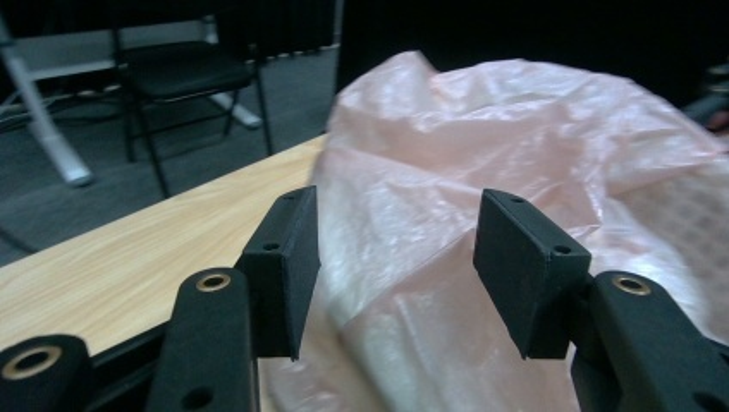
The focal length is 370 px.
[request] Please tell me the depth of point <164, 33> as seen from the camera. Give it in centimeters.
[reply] 179.5 cm
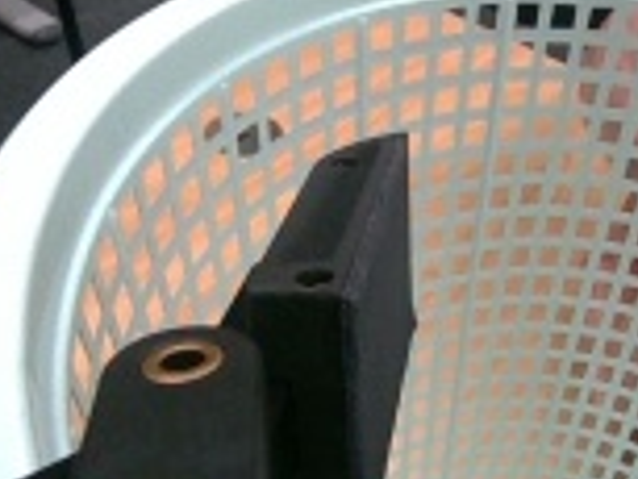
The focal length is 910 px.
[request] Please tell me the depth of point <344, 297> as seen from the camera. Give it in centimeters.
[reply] 7.5 cm
